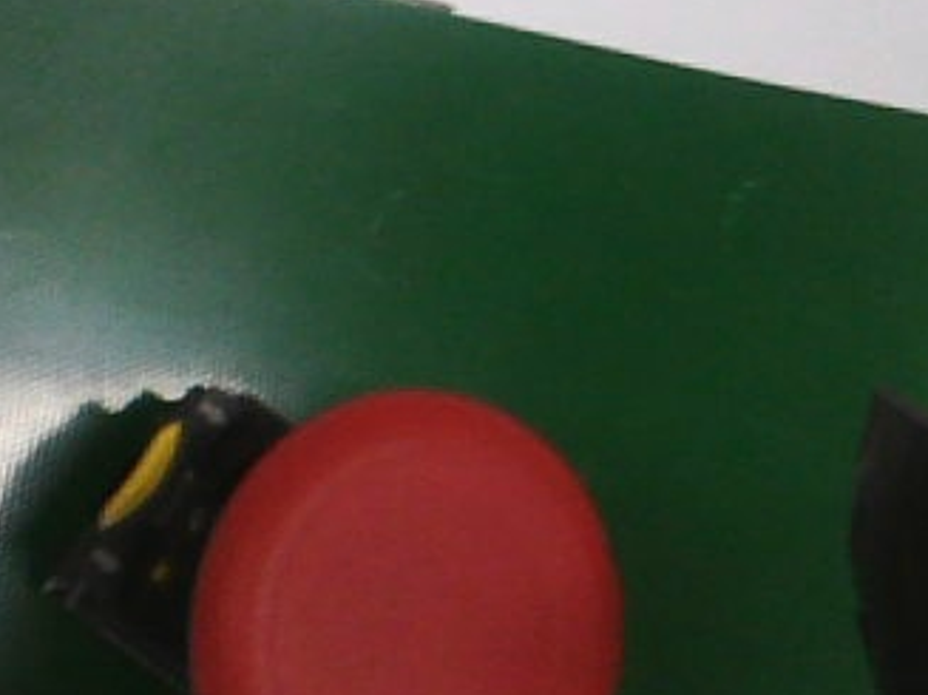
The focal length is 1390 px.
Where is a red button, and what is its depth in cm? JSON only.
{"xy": [404, 642], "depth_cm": 11.9}
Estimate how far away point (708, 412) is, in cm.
21.2
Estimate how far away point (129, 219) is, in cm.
18.8
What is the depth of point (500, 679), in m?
0.12
